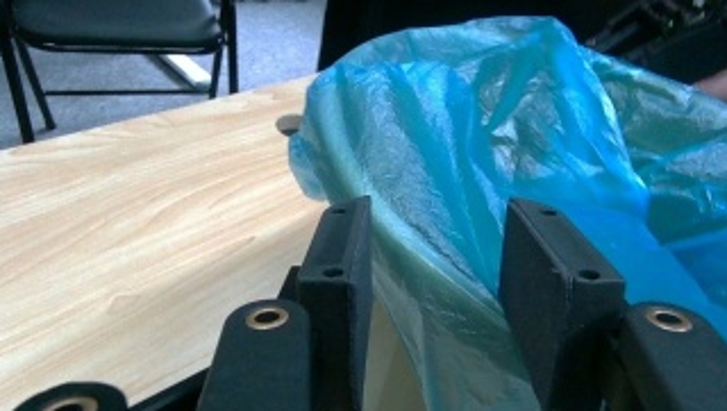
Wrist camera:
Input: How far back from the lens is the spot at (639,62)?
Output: Approximately 10.4 inches
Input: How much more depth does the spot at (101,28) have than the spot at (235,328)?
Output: Approximately 35.9 inches
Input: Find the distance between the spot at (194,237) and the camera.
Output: Approximately 14.7 inches
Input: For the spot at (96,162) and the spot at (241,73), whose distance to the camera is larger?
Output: The spot at (241,73)
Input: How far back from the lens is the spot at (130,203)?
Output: Approximately 15.4 inches
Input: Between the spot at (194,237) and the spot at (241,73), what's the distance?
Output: Approximately 63.5 inches
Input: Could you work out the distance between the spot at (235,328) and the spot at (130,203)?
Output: Approximately 14.2 inches
